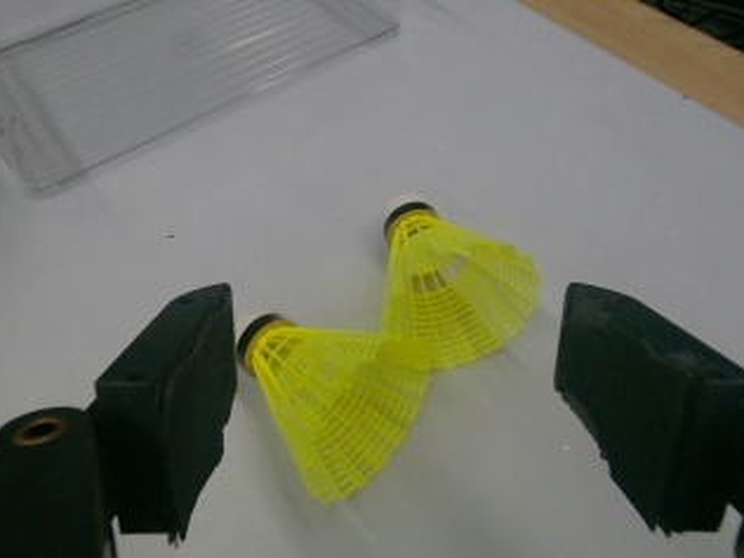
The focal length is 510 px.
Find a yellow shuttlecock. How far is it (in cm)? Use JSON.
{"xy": [462, 288], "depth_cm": 22.9}
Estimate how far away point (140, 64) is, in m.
0.335
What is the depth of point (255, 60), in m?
0.335
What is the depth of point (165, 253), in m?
0.255
